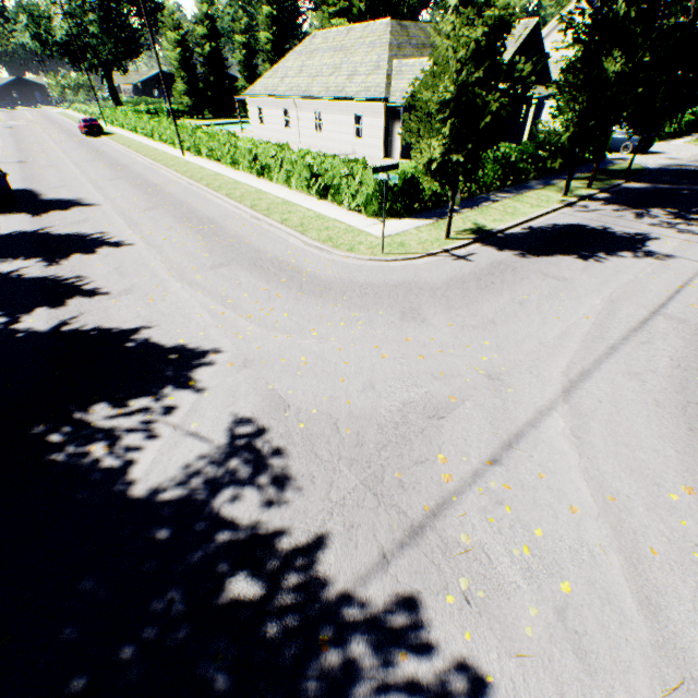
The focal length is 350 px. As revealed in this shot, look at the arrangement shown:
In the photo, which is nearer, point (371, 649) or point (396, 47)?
point (371, 649)

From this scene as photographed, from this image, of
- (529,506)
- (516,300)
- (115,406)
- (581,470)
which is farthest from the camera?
(516,300)

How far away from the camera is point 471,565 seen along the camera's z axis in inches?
156

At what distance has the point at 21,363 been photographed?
699cm

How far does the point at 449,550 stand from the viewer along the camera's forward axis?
4.10m

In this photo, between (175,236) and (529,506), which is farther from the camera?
(175,236)

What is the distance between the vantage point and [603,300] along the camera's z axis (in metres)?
8.59

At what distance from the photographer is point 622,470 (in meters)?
4.88

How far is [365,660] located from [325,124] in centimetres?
3173

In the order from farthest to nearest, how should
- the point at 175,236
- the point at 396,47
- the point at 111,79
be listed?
the point at 111,79
the point at 396,47
the point at 175,236

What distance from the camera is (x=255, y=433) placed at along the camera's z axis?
18.1ft

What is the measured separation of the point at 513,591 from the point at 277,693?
2539 millimetres

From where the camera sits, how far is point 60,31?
54.9 m

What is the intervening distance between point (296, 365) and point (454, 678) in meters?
4.92

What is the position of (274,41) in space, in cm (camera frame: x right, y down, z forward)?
(-1161, -4772, 5425)

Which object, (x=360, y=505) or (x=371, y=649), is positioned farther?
(x=360, y=505)

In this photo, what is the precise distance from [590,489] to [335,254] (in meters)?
8.87

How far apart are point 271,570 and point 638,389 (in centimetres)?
659

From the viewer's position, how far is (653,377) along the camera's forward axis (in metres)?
6.36

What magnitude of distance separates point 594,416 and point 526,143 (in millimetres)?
16682

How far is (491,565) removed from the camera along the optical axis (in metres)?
3.96

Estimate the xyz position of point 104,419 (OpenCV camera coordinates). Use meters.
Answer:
(-4.06, 1.17, 5.79)

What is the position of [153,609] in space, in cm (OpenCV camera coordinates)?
(-207, 275, 369)
